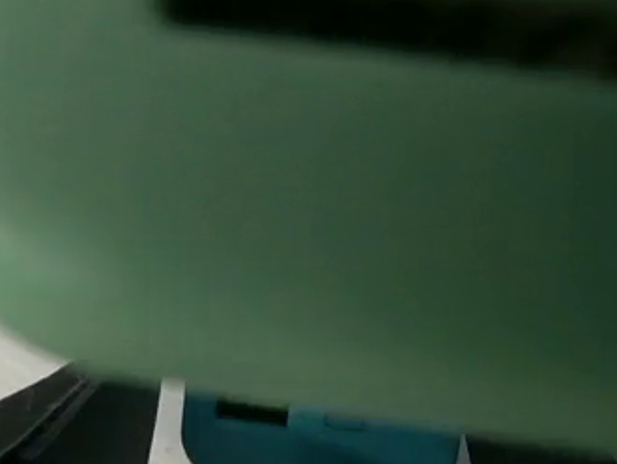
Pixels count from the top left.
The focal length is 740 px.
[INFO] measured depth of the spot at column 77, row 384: 11 centimeters
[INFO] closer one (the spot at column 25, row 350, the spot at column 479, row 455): The spot at column 479, row 455
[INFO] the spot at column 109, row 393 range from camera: 11 centimeters
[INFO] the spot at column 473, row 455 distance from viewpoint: 13 centimeters
